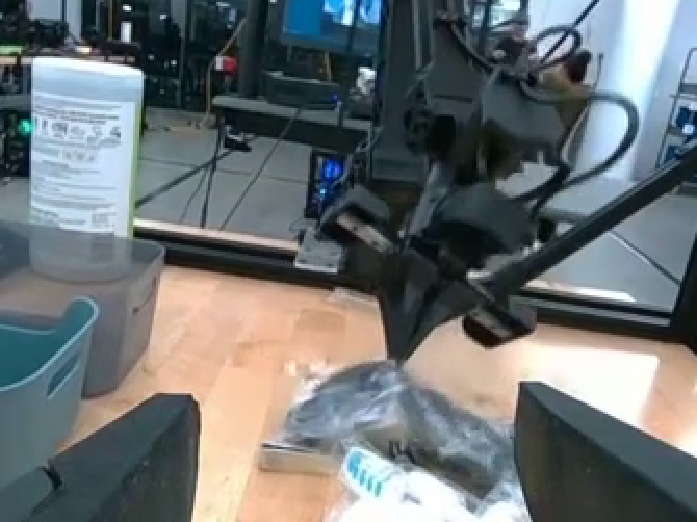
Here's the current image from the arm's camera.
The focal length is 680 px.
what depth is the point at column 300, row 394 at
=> 51.2 centimeters.
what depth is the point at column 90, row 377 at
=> 45.0 centimeters.
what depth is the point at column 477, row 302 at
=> 52.6 centimeters.
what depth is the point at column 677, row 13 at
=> 418.8 centimeters.
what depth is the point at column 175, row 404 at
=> 9.1 centimeters.
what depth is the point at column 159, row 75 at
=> 479.3 centimeters.
